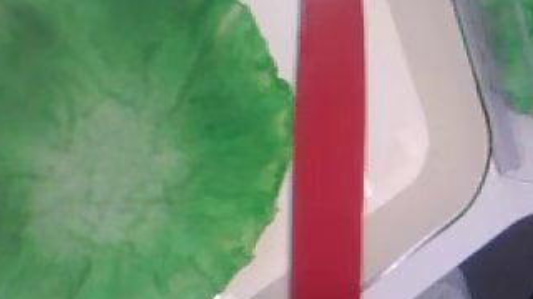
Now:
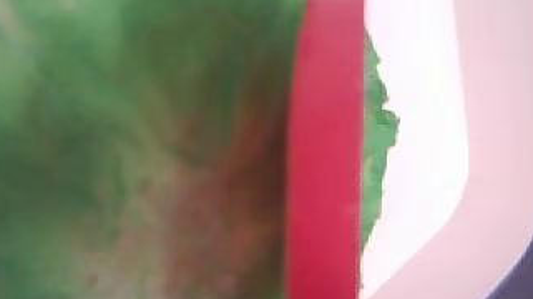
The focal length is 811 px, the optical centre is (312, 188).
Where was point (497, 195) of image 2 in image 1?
[450, 160]
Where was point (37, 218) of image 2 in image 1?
[18, 125]
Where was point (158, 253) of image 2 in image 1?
[103, 156]
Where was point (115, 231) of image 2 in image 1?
[70, 138]
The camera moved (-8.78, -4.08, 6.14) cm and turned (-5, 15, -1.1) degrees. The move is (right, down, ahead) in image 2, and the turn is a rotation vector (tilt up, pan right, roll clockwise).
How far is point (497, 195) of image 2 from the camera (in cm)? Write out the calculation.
In image 1: (450, 160)
Lens distortion: small
With the camera's turn undone = (450, 160) rotated by (5, -15, 1.1) degrees = (237, 90)
Parallax in x = 237 − 497 = -260 px
Pixels from centre = 237 − 312 = -75 px
Depth = (focal length × move right − pixels from centre × move ahead) ÷ parallax = (811 × (-8.78) − (-75) × 6.14) ÷ (-260) = (-7120.58 − (-460.5)) ÷ (-260) = -6660.08 ÷ (-260) = 25.6 cm
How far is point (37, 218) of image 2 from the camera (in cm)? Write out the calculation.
In image 1: (18, 125)
Lens distortion: small
With the camera's turn undone = (18, 125) rotated by (5, -15, 1.1) degrees = (-258, 29)
Parallax in x = -258 − 37 = -295 px
Pixels from centre = -258 − 312 = -570 px
Depth = (focal length × move right − pixels from centre × move ahead) ÷ parallax = (811 × (-8.78) − (-570) × 6.14) ÷ (-295) = (-7120.58 − (-3499.8)) ÷ (-295) = -3620.78 ÷ (-295) = 12.3 cm
